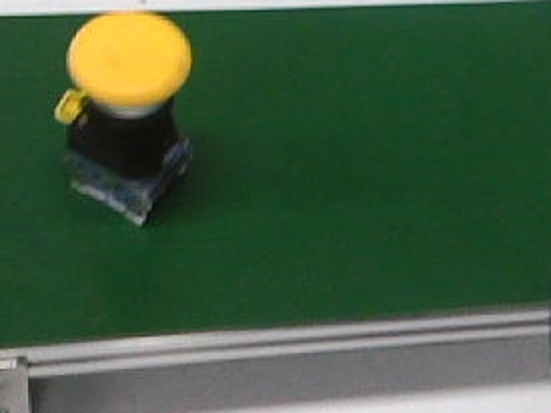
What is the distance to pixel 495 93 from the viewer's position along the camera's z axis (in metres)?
0.406

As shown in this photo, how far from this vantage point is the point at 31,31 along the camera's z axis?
1.288ft

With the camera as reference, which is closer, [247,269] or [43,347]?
[43,347]

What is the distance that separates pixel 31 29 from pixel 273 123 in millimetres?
107

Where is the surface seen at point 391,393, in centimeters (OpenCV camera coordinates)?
(4.6, 7.4, 41.0)

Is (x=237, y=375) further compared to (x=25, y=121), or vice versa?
(x=237, y=375)

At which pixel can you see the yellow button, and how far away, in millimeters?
(127, 111), 298 millimeters

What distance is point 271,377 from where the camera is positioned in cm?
40.6

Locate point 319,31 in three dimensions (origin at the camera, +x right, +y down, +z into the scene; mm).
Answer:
(19, -74, 412)

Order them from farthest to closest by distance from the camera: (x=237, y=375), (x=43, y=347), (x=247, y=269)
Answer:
1. (x=237, y=375)
2. (x=247, y=269)
3. (x=43, y=347)

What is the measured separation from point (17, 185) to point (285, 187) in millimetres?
98

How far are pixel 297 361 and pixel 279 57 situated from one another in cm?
12.4

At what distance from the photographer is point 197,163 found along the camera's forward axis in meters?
0.370

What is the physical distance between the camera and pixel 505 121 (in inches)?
15.70

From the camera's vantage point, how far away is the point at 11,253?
341 mm

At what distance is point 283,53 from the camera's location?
40.3 cm

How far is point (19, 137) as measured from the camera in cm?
36.6

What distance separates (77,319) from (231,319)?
0.168ft
